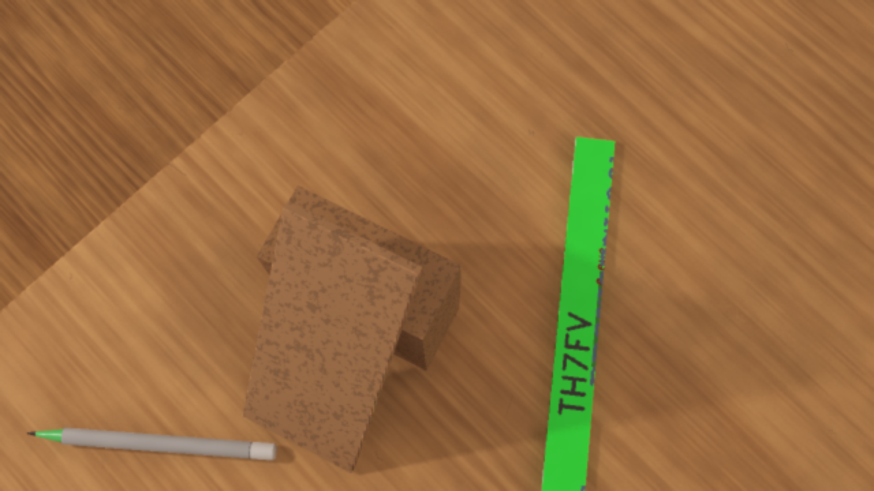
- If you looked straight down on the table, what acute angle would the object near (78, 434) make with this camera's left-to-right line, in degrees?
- Approx. 4°
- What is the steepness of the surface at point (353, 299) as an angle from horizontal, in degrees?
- Approx. 56°
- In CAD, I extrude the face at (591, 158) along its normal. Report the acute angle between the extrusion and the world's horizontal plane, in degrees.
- Approx. 90°
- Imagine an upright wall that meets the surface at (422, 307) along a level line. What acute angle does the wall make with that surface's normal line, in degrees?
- Approx. 0°
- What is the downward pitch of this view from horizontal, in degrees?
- Approx. 74°
